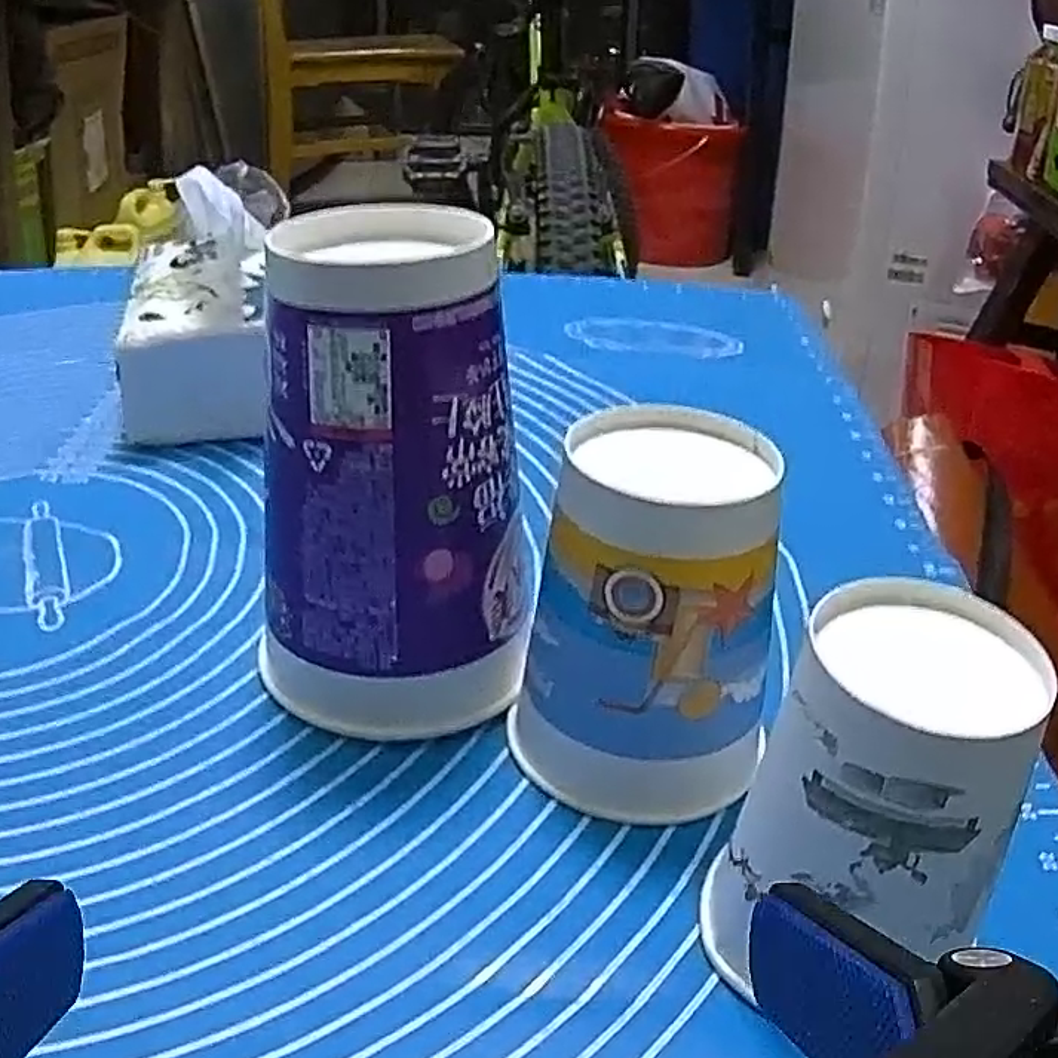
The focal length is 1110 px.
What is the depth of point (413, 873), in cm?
25.5
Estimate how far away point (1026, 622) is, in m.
0.643
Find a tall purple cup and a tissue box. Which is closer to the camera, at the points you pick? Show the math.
Tall purple cup: pixel (399, 583), depth: about 27.1 cm
Tissue box: pixel (193, 343), depth: about 41.0 cm
Comparison: 27.1 < 41.0
Closer to the camera: tall purple cup
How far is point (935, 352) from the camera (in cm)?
101.2
